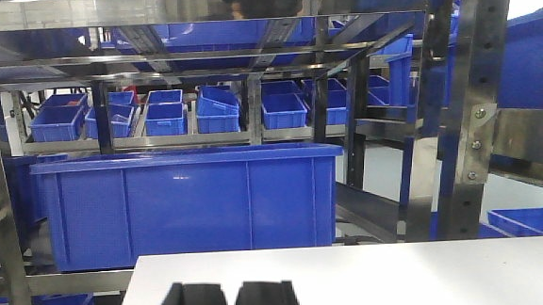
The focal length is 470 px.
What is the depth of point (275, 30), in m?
0.793
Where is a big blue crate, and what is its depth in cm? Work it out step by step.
Pixel: (186, 207)
Endpoints: (47, 217), (335, 196)
Size in the image = √((335 - 47)² + (217 - 196)²) = 289 px
Physical size ≈ 44.8 cm
Distance = focal length × physical size / size in the image = 470 × 44.8 / 289 = 72.9 cm
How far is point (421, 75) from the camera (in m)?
0.672
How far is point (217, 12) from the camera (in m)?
0.631
